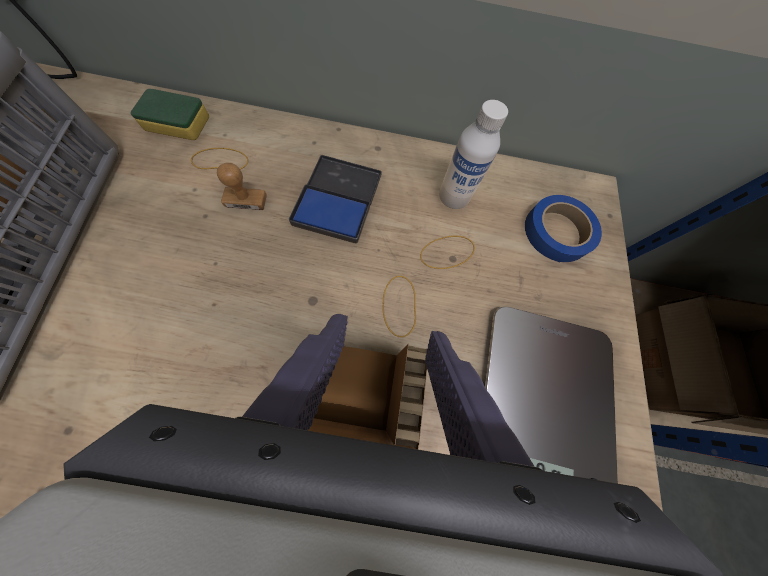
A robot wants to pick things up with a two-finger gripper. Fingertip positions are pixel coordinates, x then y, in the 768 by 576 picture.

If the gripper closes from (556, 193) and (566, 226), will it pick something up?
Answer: Yes

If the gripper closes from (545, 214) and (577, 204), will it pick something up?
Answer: No

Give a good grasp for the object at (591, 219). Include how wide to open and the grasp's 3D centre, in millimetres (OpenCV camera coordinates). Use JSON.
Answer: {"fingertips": [[570, 241], [590, 259]], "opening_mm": 41, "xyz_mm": [318, -61, 457]}

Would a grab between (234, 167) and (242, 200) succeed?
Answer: Yes

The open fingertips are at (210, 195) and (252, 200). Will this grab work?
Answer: No

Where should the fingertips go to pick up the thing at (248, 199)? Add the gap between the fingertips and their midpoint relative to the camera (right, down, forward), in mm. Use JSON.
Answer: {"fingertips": [[216, 179], [257, 183]], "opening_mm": 58, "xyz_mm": [-213, -154, 407]}

